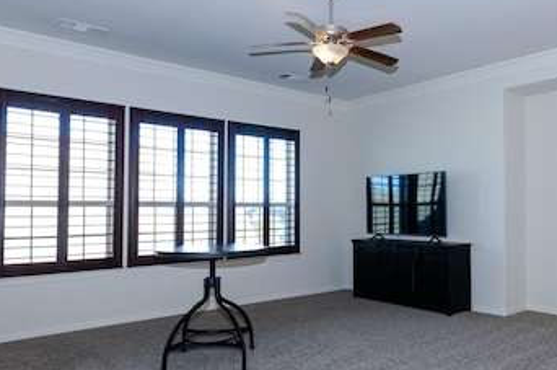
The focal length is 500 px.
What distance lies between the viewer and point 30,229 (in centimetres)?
516

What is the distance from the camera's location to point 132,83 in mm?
5740

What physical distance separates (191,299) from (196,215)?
0.96 meters

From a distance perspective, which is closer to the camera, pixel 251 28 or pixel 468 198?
pixel 251 28

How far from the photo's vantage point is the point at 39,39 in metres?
5.22

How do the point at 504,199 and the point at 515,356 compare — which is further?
the point at 504,199

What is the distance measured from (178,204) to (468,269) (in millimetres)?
3381

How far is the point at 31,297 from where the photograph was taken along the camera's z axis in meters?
5.13

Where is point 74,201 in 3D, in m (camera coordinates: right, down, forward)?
(-1.95, 0.17, 5.35)

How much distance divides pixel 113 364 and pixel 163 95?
2.98 metres

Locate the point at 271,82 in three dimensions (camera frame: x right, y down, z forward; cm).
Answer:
(-6, -129, 647)

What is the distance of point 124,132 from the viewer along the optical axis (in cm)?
565

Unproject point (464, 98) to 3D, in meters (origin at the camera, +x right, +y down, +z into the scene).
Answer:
(2.22, -1.03, 5.75)

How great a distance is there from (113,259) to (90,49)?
214 centimetres

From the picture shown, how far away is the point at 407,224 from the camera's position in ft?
20.0

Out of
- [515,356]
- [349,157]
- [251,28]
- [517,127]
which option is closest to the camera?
[515,356]

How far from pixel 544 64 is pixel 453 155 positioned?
1461 millimetres

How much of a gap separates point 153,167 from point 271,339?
7.71 ft

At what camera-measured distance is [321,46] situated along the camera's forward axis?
3404 mm

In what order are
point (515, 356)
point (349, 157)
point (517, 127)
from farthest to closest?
point (349, 157)
point (517, 127)
point (515, 356)

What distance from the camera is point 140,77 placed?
579 cm

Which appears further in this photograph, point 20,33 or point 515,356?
point 20,33

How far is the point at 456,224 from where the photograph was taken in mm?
5770
